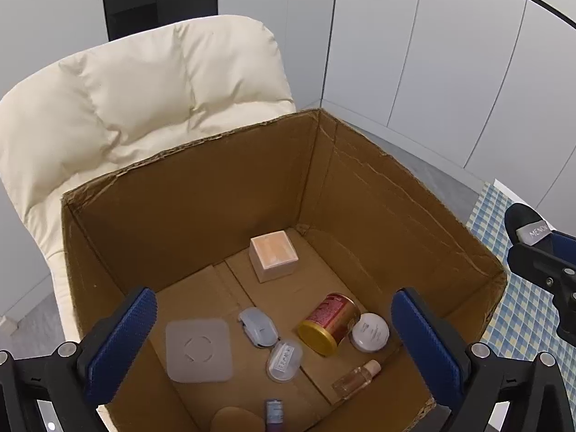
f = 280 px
**Question:** Quick check: how far is the cream chair at pixel column 137, row 100 from the white round compact at pixel column 370, row 332 (inches)?
**Answer:** 18.5

**Question:** How much is the width of the pink cube box at pixel column 273, row 254 (inches)?
**Answer:** 2.4

**Question:** What's the depth to the open cardboard box at pixel column 403, row 192 (inches)?
**Answer:** 10.4

**Question:** dist the pink cube box at pixel column 273, row 254 to the small bottle at pixel column 355, row 378 (inches)?
**Answer:** 7.7

